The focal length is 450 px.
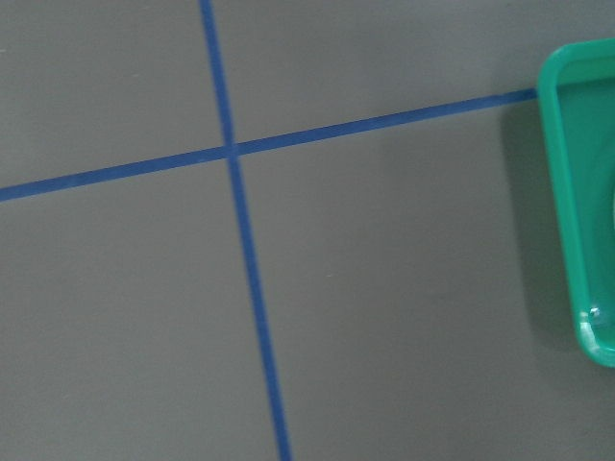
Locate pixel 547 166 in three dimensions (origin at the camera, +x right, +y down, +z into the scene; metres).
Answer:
(0.208, -0.058, 0.388)

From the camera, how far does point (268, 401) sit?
35.5 centimetres

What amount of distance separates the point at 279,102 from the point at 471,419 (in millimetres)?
307

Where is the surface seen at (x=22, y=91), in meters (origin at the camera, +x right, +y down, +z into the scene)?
(-0.221, -0.110, 0.344)

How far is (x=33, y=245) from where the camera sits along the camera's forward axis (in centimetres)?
34.1

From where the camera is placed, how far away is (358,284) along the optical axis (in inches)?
14.42

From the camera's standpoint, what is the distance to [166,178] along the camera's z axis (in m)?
0.353

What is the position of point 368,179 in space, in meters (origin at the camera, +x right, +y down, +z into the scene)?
(0.050, -0.045, 0.370)

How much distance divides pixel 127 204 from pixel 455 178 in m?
0.268

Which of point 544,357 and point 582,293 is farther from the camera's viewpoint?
point 544,357

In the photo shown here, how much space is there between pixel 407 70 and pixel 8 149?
325 millimetres

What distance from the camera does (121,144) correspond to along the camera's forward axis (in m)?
0.350

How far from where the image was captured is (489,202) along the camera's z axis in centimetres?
38.1

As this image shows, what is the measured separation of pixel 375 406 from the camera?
364mm

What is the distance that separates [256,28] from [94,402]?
32.2 centimetres

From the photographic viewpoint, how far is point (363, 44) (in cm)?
37.4

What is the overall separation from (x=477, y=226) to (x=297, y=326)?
0.567 ft

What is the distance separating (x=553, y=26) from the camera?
39.3 cm

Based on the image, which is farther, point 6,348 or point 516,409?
point 516,409

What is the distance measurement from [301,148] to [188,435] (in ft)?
0.799
